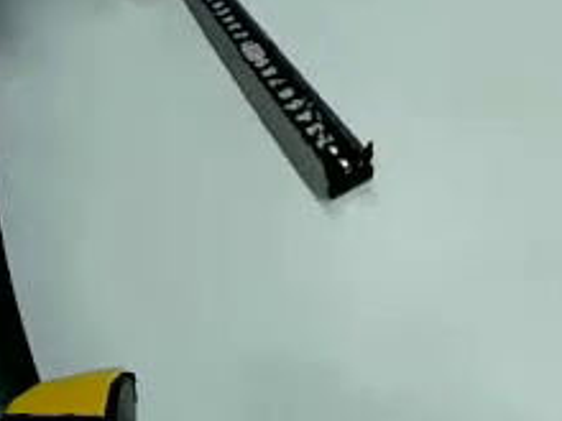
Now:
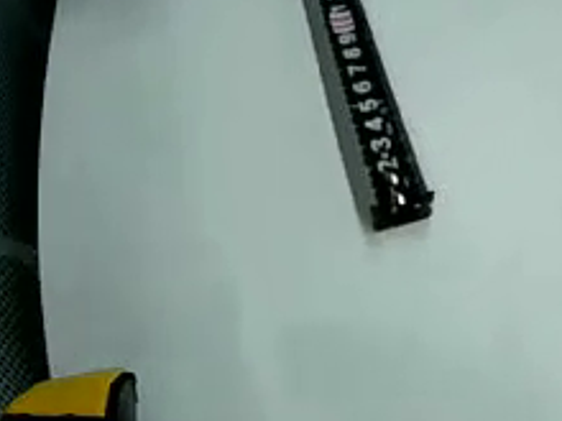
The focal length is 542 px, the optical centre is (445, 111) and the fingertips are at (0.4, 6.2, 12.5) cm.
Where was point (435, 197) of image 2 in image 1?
[373, 154]
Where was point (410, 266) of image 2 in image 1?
[365, 225]
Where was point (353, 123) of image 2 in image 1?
[287, 119]
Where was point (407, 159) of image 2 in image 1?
[341, 132]
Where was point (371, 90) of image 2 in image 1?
[294, 93]
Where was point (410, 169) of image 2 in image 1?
[345, 139]
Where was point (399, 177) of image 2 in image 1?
[339, 147]
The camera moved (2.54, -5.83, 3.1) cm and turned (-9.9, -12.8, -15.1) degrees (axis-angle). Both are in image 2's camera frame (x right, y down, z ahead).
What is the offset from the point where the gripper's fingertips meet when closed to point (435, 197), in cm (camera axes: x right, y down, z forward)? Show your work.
Same point in image 1: (373, 154)
Lens distortion: small
With the camera's turn undone = (373, 154) rotated by (9.9, 12.8, 15.1) degrees = (497, 57)
Disparity in y = 57 − 197 = -140 px
Pixels from centre = 57 − 111 = -54 px
Depth = (focal length × move down − pixels from centre × move ahead) / disparity = (542 × (-5.83) − (-54) × 3.1) / (-140) = (-3159.86 − (-167.4)) / (-140) = -2992.46 / (-140) = 21.4 cm
Right of the camera = (x − centre x) × depth / focal length = (435 − 445) × 21.4 / 542 = -0.4 cm
Down from the camera = (y − centre y) × depth / focal length = (197 − 111) × 21.4 / 542 = 3.4 cm
Offset = (right, down, depth) − fingertips = (-0.4, 3.4, 21.4) − (0.4, 6.2, 12.5) = (-0.8, -2.8, 8.9) cm
Between the fingers? no
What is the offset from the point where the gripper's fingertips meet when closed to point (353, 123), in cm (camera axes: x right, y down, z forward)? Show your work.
Same point in image 1: (287, 119)
Lens distortion: small
With the camera's turn undone = (287, 119) rotated by (9.9, 12.8, 15.1) degrees = (425, 2)
Disparity in y = 2 − 123 = -121 px
Pixels from centre = 2 − 111 = -109 px
Depth = (focal length × move down − pixels from centre × move ahead) / disparity = (542 × (-5.83) − (-109) × 3.1) / (-121) = (-3159.86 − (-337.9)) / (-121) = -2821.96 / (-121) = 23.3 cm
Right of the camera = (x − centre x) × depth / focal length = (353 − 445) × 23.3 / 542 = -4.0 cm
Down from the camera = (y − centre y) × depth / focal length = (123 − 111) × 23.3 / 542 = 0.5 cm
Offset = (right, down, depth) − fingertips = (-4.0, 0.5, 23.3) − (0.4, 6.2, 12.5) = (-4.4, -5.7, 10.8) cm
Between the fingers? no
